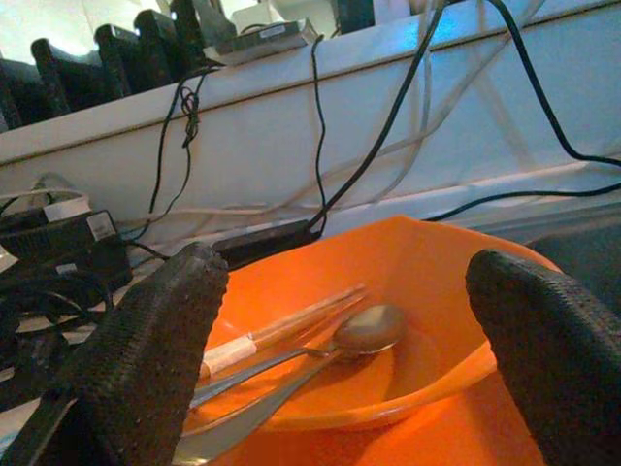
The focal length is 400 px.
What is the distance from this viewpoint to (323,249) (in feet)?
1.007

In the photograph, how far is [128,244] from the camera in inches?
21.62

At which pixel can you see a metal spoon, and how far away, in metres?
(364, 333), 0.237 metres

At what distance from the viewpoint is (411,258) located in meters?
0.272

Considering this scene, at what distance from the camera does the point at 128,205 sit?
1.846 feet

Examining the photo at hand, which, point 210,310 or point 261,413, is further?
point 261,413

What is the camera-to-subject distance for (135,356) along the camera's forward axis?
62 millimetres

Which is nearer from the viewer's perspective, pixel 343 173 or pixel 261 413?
pixel 261 413

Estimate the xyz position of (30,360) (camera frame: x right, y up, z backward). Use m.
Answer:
(-0.231, -0.102, -0.318)

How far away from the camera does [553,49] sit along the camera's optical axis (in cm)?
41.5

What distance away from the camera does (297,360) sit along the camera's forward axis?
0.719 ft

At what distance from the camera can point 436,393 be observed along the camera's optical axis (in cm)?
12.9

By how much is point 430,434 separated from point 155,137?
1.600 ft

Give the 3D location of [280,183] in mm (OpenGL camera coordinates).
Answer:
(-42, 68, -512)

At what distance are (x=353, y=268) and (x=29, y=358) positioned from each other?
0.276m

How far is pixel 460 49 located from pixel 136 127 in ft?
1.370

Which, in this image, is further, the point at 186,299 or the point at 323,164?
the point at 323,164

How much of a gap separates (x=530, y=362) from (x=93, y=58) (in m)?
0.686
